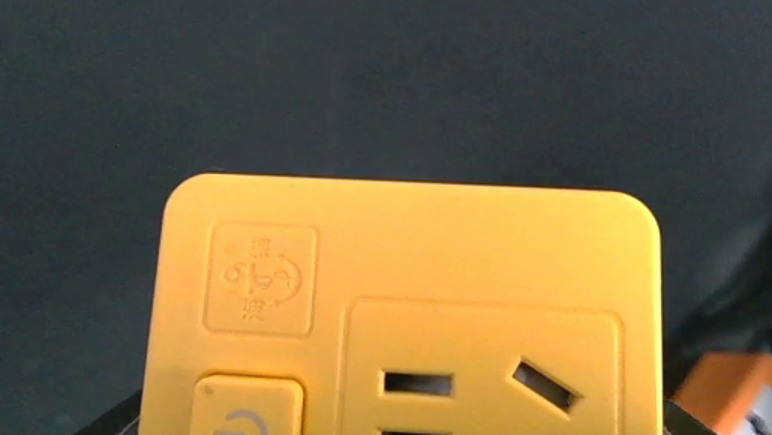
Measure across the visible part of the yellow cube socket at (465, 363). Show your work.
Physical size ≈ 6.4 cm
Edges: (147, 363), (660, 363)
Apparent size = 660 − 147 = 513 px
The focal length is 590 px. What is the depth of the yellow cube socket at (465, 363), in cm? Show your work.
Distance = focal length × physical size ÷ apparent size = 590 × 6.4 ÷ 513 = 7.4 cm
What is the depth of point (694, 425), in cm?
7.6
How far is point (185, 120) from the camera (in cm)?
22.5
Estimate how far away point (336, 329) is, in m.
0.073
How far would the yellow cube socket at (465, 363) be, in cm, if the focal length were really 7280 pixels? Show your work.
Distance = focal length × physical size ÷ apparent size = 7280 × 6.4 ÷ 513 = 90.8 cm
